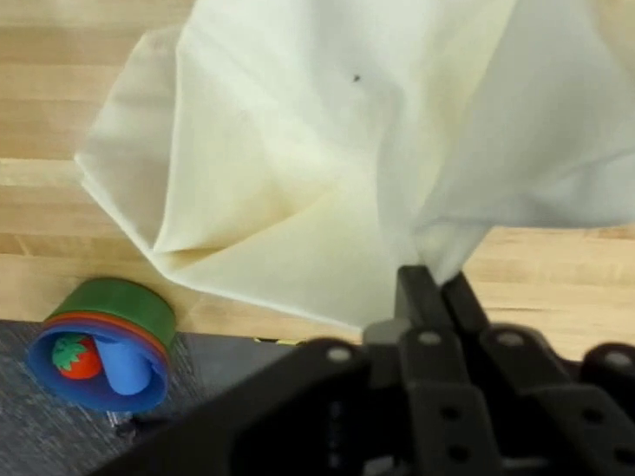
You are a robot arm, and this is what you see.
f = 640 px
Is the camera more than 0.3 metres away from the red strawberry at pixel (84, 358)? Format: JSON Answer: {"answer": true}
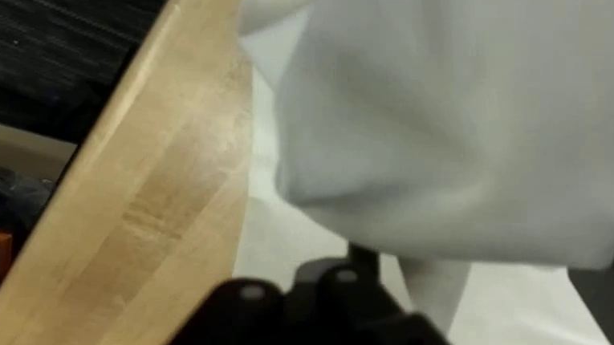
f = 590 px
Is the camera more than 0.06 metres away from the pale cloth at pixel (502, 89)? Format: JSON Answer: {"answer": true}
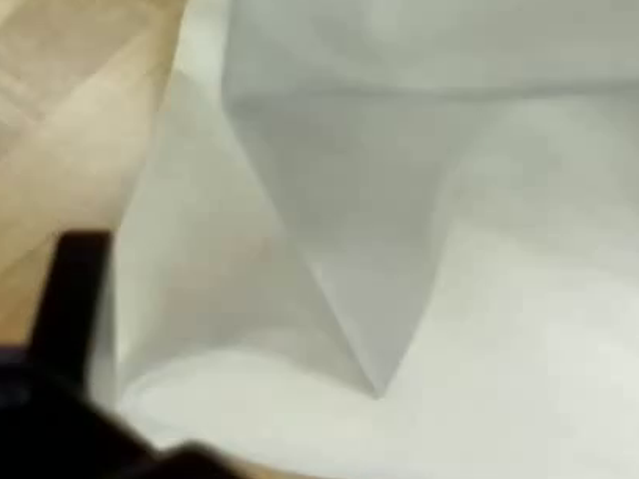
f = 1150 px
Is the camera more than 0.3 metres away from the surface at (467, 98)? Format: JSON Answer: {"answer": false}
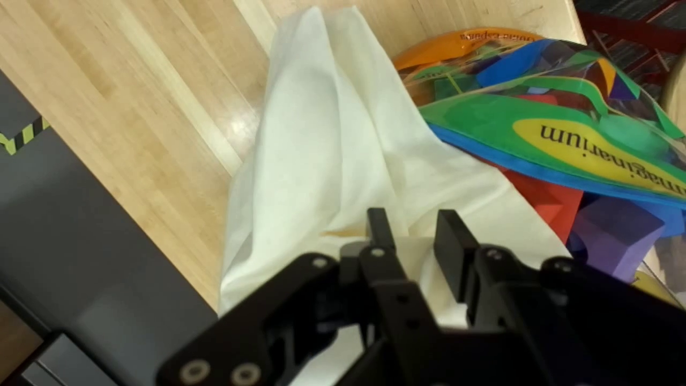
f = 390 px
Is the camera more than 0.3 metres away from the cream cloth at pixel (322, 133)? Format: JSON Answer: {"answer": false}
